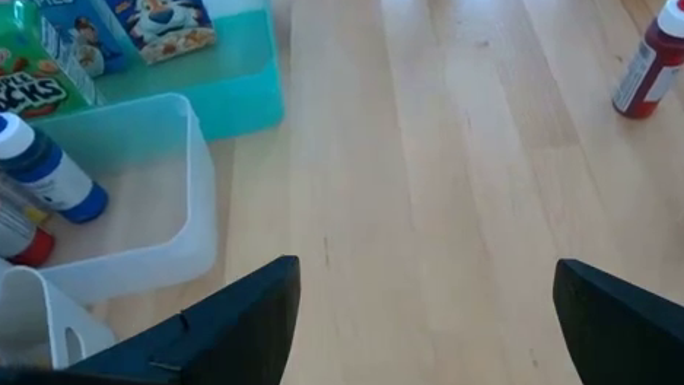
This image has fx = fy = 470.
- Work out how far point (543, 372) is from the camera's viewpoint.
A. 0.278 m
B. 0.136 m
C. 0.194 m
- A.
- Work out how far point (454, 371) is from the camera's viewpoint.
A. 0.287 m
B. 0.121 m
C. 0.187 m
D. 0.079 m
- A.
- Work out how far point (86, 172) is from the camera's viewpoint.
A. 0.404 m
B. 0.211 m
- A.
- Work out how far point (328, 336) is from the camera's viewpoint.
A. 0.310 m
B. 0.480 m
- A.
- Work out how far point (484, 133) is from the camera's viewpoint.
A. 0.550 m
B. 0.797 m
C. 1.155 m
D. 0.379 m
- D.
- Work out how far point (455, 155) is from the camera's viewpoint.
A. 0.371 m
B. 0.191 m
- A.
